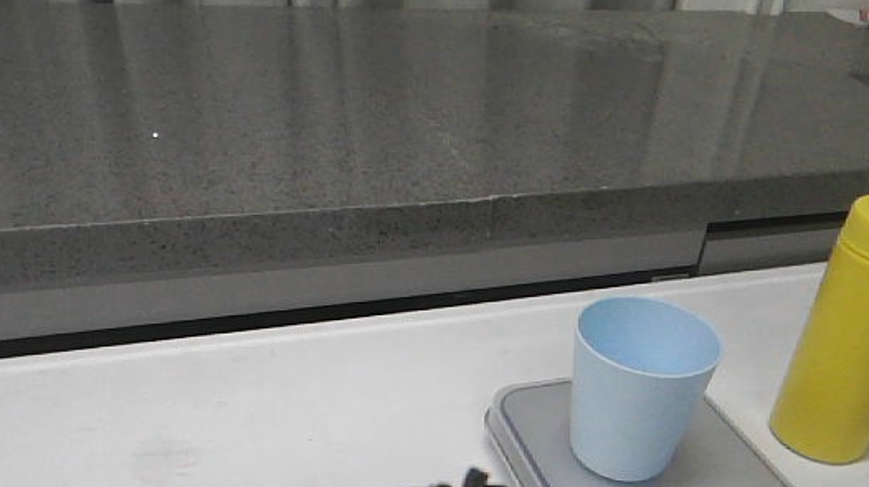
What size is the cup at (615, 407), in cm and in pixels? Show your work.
Real size ≈ 10.0 cm
Opposite edges: (588, 467), (665, 302)
Apparent size = √((665 - 588)² + (467 - 302)²) = 182 px
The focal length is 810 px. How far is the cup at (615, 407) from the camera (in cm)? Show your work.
Distance from the camera = focal length · real size / apparent size = 810 · 10.0 / 182 = 44.5 cm
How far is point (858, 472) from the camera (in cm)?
52.5
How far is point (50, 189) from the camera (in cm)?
55.2
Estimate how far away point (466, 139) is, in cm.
70.2
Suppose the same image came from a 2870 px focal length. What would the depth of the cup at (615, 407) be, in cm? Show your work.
Distance from the camera = focal length · real size / apparent size = 2870 · 10.0 / 182 = 157.7 cm
